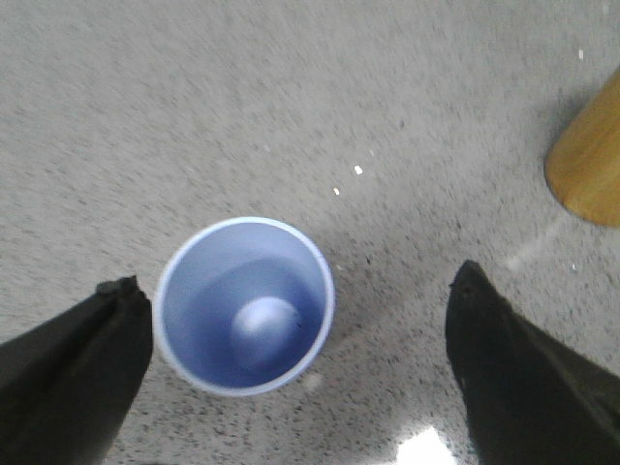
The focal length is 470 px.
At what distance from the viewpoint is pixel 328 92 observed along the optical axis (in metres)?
0.379

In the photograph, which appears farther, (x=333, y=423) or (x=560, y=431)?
(x=333, y=423)

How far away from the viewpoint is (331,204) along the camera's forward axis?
1.114ft

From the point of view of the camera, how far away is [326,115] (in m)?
0.370

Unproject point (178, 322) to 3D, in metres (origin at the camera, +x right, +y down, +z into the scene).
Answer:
(-0.062, 0.052, 0.224)

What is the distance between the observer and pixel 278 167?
1.157 feet

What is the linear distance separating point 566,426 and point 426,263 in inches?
10.00

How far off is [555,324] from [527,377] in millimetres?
256

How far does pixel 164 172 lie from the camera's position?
13.91 inches

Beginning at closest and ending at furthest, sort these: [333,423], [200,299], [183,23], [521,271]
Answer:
[200,299]
[333,423]
[521,271]
[183,23]

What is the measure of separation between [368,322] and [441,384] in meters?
0.056

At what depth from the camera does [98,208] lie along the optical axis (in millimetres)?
343

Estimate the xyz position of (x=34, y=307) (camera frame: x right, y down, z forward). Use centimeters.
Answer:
(-18.2, 6.4, 31.5)

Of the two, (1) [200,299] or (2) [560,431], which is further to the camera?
(1) [200,299]

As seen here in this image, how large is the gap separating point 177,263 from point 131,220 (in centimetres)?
14.0

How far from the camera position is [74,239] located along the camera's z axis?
0.334m

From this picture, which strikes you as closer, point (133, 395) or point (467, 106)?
point (133, 395)

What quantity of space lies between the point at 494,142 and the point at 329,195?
13.0 cm

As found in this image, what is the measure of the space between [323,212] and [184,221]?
9.8cm

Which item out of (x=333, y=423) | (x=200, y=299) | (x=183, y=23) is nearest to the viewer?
(x=200, y=299)

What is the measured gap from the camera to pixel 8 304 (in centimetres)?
31.7

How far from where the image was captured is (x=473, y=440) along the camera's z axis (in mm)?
95

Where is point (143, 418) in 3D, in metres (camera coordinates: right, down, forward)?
(-0.100, 0.125, 0.288)
